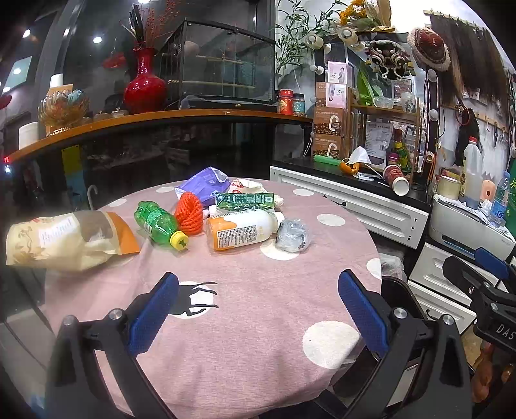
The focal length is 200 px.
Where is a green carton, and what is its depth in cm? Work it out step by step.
Location: (245, 200)
Endpoints: (215, 202), (274, 201)
Size in the image = √((274 − 215)² + (202 − 201)²) = 59 px
Actual size ≈ 11.9 cm
Distance from the camera = focal length × actual size / size in the image = 200 × 11.9 / 59 = 40.3 cm
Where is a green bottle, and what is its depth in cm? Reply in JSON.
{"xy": [160, 224], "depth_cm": 32.4}
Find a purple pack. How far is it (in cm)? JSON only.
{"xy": [205, 184], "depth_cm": 53.4}
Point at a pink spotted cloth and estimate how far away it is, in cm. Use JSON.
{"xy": [245, 338], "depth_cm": 19.0}
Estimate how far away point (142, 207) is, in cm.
35.8
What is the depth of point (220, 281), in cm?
27.5
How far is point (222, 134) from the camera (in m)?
1.756
